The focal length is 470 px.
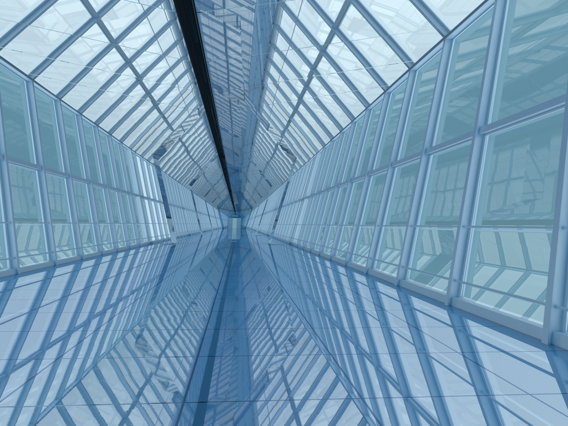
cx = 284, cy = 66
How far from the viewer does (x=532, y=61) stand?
42.4m

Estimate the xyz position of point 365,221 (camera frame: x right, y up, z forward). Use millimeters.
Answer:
(4127, -7869, 23852)

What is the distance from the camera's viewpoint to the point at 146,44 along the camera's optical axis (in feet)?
25.0

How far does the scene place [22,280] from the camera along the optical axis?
8042 millimetres

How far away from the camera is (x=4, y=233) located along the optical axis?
4370 centimetres

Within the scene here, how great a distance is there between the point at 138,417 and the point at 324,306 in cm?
372

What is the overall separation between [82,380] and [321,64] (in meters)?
7.08

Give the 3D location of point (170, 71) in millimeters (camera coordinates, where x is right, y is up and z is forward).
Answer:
(-2148, -98, 8851)

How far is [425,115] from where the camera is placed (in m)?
33.0

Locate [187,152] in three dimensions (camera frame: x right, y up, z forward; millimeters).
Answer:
(-4175, -3717, 20259)

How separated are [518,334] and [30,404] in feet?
13.1

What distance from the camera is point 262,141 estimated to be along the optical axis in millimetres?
17281

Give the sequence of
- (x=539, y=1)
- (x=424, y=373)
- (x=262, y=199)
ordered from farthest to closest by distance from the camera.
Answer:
(x=262, y=199), (x=539, y=1), (x=424, y=373)

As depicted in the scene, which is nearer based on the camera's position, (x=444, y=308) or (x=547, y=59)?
(x=444, y=308)

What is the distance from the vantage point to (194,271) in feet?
32.0

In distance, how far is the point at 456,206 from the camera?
2990 centimetres

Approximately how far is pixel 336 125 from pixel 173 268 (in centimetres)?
816

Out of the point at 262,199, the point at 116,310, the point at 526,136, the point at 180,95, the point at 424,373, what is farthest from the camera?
the point at 262,199

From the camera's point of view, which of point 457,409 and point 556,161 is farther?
point 556,161

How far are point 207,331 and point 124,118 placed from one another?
11601 mm

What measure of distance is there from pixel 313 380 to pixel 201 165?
21.5 metres

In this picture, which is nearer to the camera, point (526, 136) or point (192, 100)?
point (192, 100)

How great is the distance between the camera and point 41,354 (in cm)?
353
